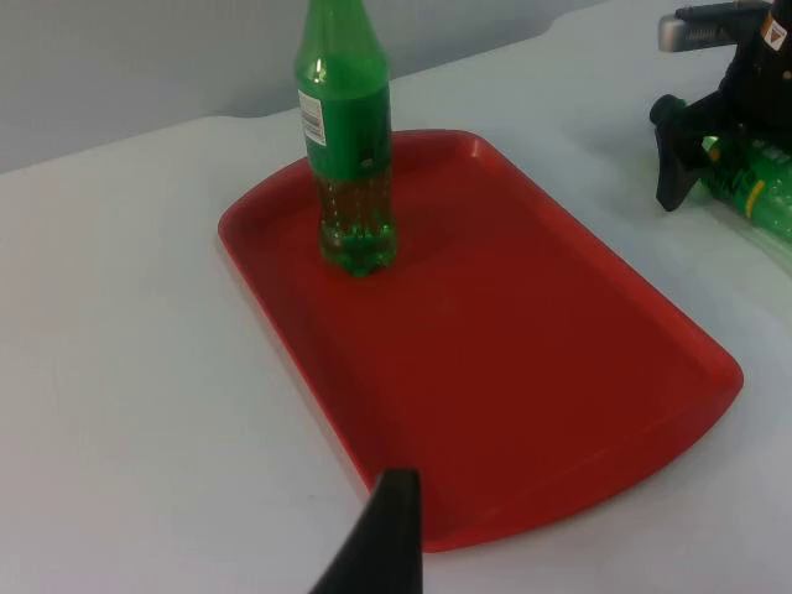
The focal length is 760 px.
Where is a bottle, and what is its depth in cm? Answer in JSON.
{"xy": [342, 62], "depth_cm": 46.3}
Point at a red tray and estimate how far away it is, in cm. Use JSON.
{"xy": [510, 364], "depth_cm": 52.7}
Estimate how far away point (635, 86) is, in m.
0.787
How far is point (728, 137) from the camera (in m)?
0.616
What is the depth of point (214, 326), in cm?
56.1
